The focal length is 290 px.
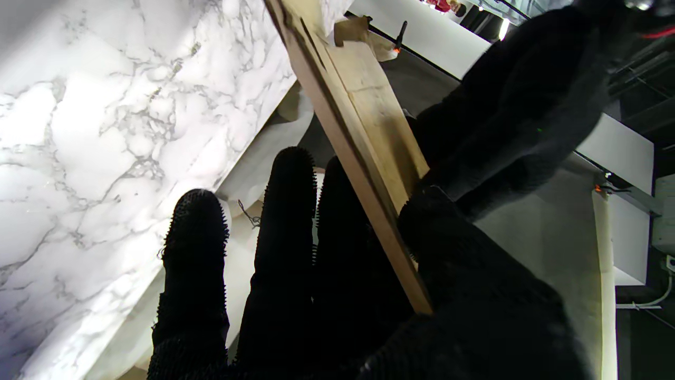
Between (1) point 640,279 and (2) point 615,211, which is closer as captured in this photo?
(1) point 640,279

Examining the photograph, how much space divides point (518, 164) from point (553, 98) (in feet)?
0.127

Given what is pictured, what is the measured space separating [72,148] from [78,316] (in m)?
0.206

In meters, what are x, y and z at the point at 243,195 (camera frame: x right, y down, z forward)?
(-0.233, 0.006, 0.767)

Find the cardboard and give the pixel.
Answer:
[359,126]

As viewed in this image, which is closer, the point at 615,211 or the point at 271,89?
the point at 271,89

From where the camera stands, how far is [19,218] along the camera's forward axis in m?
0.173

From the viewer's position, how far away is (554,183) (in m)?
1.056

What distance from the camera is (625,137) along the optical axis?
200.3cm

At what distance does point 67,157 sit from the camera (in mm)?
184

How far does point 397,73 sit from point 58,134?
1088 mm

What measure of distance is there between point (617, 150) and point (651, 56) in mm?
1390

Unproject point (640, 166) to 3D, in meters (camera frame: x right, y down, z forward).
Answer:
(2.137, -0.185, 1.948)

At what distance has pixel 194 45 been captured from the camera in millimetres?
248

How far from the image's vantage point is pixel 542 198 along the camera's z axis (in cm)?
101.4

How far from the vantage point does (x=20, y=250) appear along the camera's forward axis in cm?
18.5

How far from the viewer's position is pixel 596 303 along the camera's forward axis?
892 millimetres

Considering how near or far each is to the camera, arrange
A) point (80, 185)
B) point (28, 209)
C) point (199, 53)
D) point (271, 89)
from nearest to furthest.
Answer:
1. point (28, 209)
2. point (80, 185)
3. point (199, 53)
4. point (271, 89)
